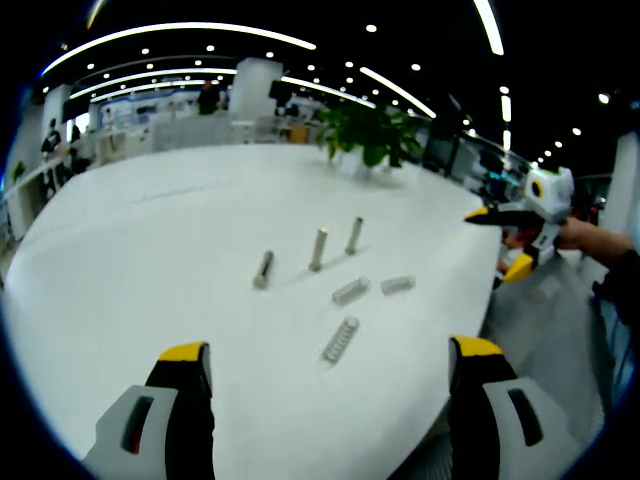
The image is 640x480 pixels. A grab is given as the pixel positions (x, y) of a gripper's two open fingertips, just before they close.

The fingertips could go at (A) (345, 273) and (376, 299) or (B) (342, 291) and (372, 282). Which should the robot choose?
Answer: A

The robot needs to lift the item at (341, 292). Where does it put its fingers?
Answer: [[344, 275], [372, 299]]

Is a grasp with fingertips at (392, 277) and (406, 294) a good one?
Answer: Yes

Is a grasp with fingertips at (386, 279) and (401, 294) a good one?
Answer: Yes

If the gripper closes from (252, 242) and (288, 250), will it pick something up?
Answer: No

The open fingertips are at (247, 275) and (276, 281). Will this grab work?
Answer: Yes

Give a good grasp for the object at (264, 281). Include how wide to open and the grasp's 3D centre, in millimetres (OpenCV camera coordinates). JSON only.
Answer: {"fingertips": [[254, 265], [279, 270]], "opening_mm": 32, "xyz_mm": [-72, 28, 251]}

